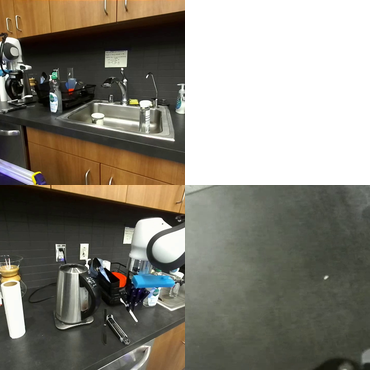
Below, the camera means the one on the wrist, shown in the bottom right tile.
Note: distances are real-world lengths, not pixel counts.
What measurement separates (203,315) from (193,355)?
31mm

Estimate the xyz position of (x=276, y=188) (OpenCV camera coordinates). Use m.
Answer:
(0.000, -0.051, 0.229)

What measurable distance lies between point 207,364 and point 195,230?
0.301ft

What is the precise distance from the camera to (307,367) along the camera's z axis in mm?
262

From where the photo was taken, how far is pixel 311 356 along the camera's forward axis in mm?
258

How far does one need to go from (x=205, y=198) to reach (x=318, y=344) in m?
0.114

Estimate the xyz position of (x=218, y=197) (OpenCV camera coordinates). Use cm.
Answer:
(-3.3, -4.6, 23.6)

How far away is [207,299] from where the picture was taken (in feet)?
0.841

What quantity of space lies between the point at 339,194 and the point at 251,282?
0.078 m

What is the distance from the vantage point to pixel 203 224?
0.242 m

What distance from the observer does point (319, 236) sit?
0.233 meters

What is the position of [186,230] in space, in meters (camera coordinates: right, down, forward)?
(-0.053, -0.028, 0.245)

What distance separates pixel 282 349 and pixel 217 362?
0.150 feet

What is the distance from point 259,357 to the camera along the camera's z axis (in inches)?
10.41

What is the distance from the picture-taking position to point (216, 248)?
9.67 inches

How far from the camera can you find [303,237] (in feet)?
0.772

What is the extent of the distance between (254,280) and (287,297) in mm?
23

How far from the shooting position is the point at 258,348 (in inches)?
10.33
